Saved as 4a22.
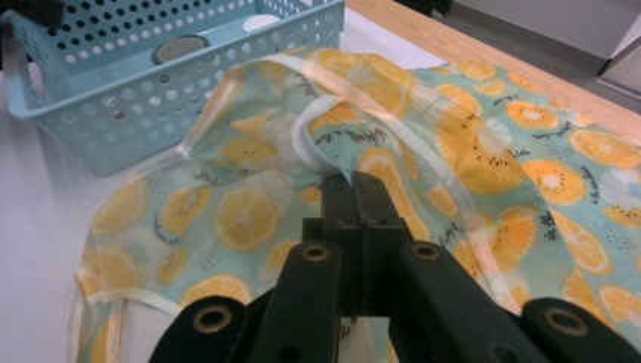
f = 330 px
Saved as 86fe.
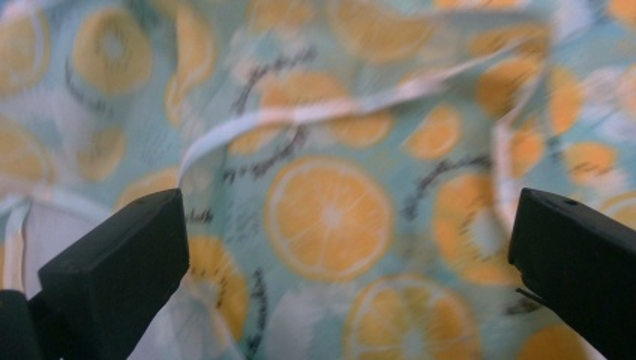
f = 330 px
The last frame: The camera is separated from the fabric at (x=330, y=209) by 5.1 in.
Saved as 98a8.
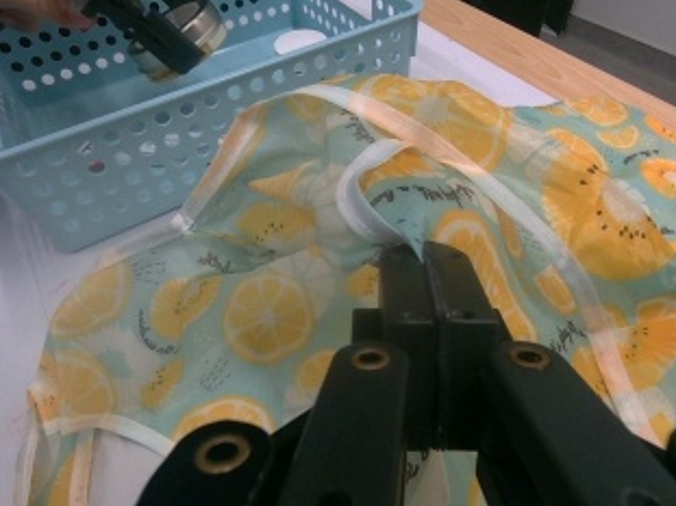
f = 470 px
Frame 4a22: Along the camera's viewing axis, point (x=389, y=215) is 3.5 in out.
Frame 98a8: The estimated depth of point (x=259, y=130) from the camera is 7.2 in.
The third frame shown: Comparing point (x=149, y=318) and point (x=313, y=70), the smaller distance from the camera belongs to point (x=149, y=318).
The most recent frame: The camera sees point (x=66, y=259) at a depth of 12.3 in.
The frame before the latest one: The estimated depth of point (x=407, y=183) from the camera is 5.4 in.
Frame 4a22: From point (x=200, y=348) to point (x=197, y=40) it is 16.0 in.
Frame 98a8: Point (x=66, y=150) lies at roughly 10.5 in from the camera.
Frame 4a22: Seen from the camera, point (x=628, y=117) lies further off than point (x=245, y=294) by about 4.7 in.
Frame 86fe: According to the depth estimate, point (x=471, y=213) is 5.4 in from the camera.
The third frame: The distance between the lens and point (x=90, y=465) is 8.8 in.
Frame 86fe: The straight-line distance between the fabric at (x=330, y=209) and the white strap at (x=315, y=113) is 1.8 in.
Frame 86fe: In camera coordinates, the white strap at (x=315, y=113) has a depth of 5.9 in.
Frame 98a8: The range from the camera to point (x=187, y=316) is 8.5 in.
